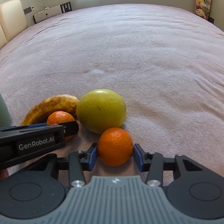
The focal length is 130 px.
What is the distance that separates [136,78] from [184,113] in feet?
0.357

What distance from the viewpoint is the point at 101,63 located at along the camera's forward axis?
28.6cm

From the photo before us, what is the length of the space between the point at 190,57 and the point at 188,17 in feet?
2.278

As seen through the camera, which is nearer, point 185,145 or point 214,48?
point 185,145

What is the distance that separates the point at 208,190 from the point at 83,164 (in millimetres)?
86

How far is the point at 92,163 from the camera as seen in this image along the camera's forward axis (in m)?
0.100

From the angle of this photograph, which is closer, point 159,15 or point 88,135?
point 88,135

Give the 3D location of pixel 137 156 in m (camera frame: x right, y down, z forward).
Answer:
(0.023, 0.040, 0.109)

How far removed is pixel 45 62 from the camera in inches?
13.60

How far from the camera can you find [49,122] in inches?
6.56

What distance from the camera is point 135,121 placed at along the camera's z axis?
0.607 ft

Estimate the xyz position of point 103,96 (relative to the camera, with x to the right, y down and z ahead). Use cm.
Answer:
(-1.0, -1.8, 15.4)

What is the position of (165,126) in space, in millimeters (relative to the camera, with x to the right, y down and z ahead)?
(77, 20, 175)

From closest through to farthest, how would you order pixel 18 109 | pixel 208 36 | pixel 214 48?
pixel 18 109
pixel 214 48
pixel 208 36

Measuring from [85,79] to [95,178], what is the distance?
0.228 meters

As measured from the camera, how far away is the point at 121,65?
269mm

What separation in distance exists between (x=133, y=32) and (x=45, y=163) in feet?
1.533

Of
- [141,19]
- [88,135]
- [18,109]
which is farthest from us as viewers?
[141,19]

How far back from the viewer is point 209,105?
0.587 feet

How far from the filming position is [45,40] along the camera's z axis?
0.503m

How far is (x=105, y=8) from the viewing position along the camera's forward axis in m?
0.808

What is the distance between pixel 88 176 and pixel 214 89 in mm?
275

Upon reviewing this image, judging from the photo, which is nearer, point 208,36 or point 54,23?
point 208,36
